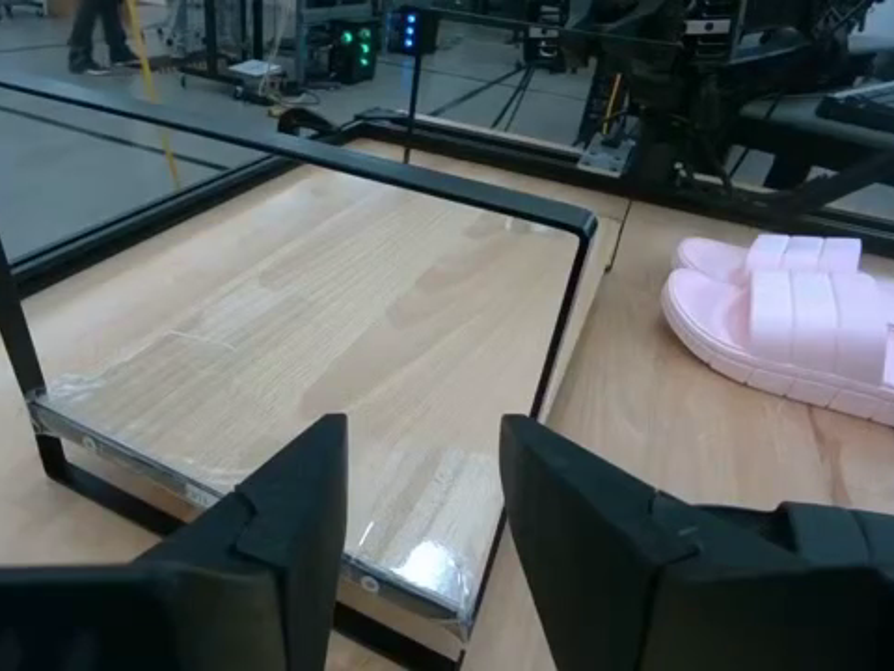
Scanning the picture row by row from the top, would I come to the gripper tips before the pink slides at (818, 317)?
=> no
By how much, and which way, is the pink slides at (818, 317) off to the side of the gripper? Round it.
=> 11 inches to the right
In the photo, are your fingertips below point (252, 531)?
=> no
